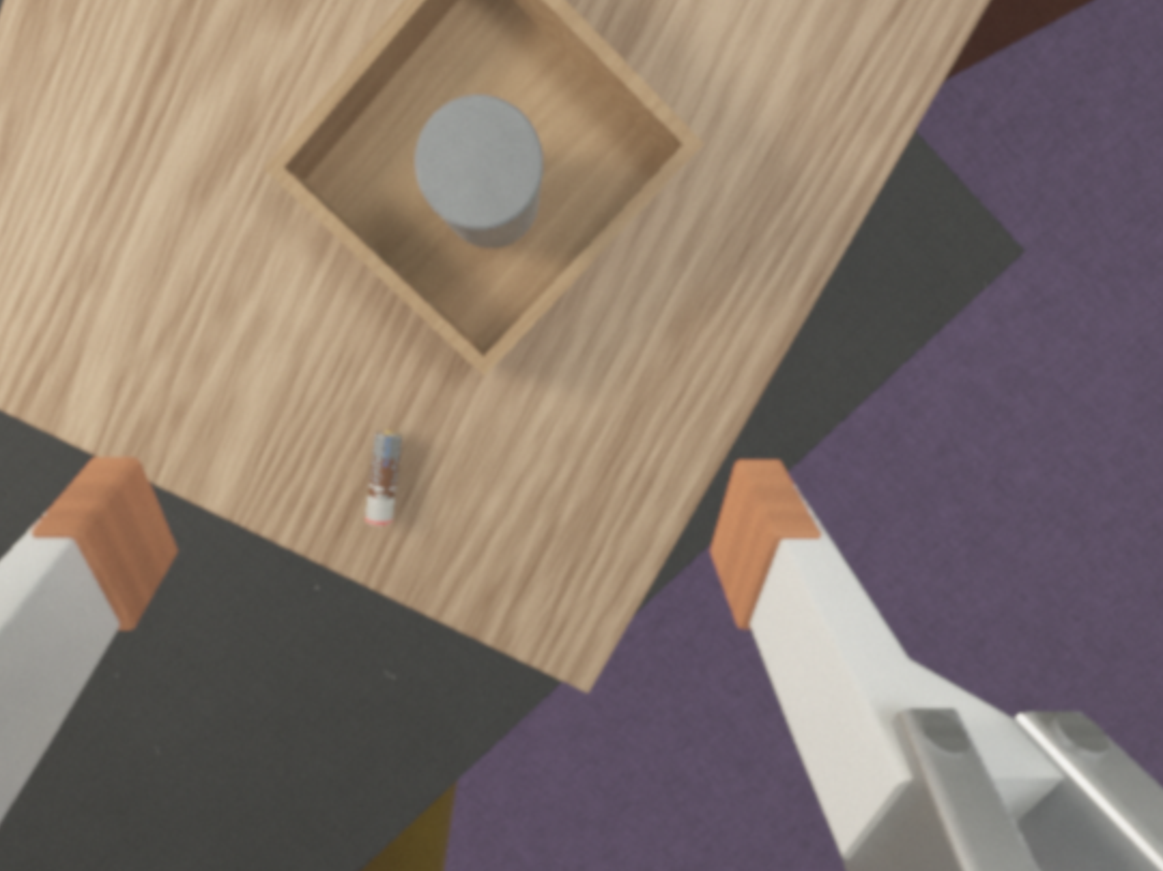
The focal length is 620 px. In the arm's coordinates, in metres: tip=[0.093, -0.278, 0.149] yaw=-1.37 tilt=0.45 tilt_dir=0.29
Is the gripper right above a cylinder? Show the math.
Cylinder: pixel (482, 168)
Spot straight below the gripper: (498, 375)
Offset right in the image ~ -0.003 m
Offset up in the image ~ 0.088 m
Image right, in the arm's axes = (cos(yaw), sin(yaw)) = (cos(-1.37), sin(-1.37)) = (0.199, -0.980)
Image up, in the arm's axes = (-sin(yaw), cos(yaw)) = (0.980, 0.199)
Move = offset right * image right + offset up * image up = -0.003 * (0.199, -0.980) + 0.088 * (0.980, 0.199) = (0.086, 0.020) m
Goal = tip + move = (0.093, -0.278) + (0.086, 0.020) = (0.179, -0.258) m
Distance to move = sqrt(0.086**2 + 0.020**2) = 0.088 m
Lined up (within 0.02 m)? 0.088 >= 0.02, so no
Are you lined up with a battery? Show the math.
Battery: pixel (383, 478)
Spot straight below the gripper: (498, 375)
Offset right in the image ~ -0.060 m
Offset up in the image ~ -0.055 m
Image right, in the arm's axes = (cos(yaw), sin(yaw)) = (cos(-1.37), sin(-1.37)) = (0.199, -0.980)
Image up, in the arm's axes = (-sin(yaw), cos(yaw)) = (0.980, 0.199)
Move = offset right * image right + offset up * image up = -0.060 * (0.199, -0.980) + (-0.055) * (0.980, 0.199) = (-0.066, 0.048) m
Goal = tip + move = (0.093, -0.278) + (-0.066, 0.048) = (0.027, -0.230) m
Distance to move = sqrt((-0.066)**2 + 0.048**2) = 0.082 m
Lined up (within 0.02 m)? 0.082 >= 0.02, so no
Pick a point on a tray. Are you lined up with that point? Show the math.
Tray: pixel (512, 56)
Spot straight below the gripper: (498, 375)
Offset right in the image ~ 0.006 m
Offset up in the image ~ 0.158 m
Image right, in the arm's axes = (cos(yaw), sin(yaw)) = (cos(-1.37), sin(-1.37)) = (0.199, -0.980)
Image up, in the arm's axes = (-sin(yaw), cos(yaw)) = (0.980, 0.199)
Move = offset right * image right + offset up * image up = 0.006 * (0.199, -0.980) + 0.158 * (0.980, 0.199) = (0.156, 0.026) m
Goal = tip + move = (0.093, -0.278) + (0.156, 0.026) = (0.249, -0.252) m
Distance to move = sqrt(0.156**2 + 0.026**2) = 0.158 m
Lined up (within 0.02 m)? 0.158 >= 0.02, so no
